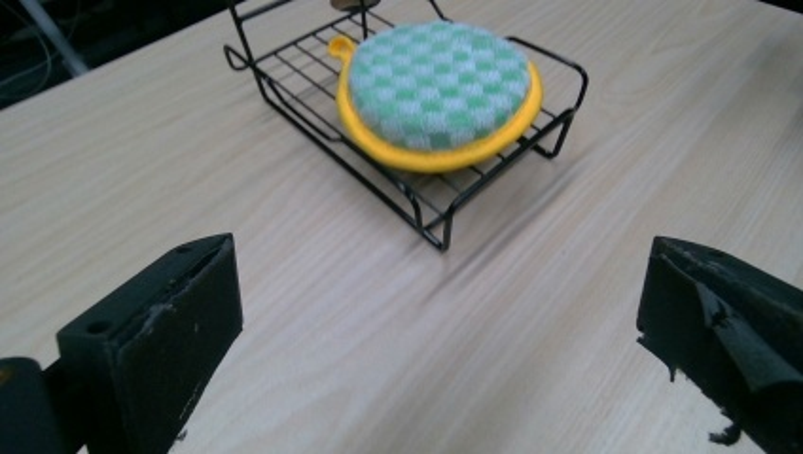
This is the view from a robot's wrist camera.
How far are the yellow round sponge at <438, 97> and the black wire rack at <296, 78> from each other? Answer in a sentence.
The black wire rack at <296, 78> lies at a distance from the yellow round sponge at <438, 97> of about 17.0 cm.

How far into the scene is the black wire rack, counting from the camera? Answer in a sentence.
The image puts the black wire rack at a depth of 34.0 cm.

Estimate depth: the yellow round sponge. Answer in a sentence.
The camera is separated from the yellow round sponge by 21.9 cm.

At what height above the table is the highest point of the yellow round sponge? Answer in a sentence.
Measured up from the table, the highest point of the yellow round sponge is at 6.6 cm.

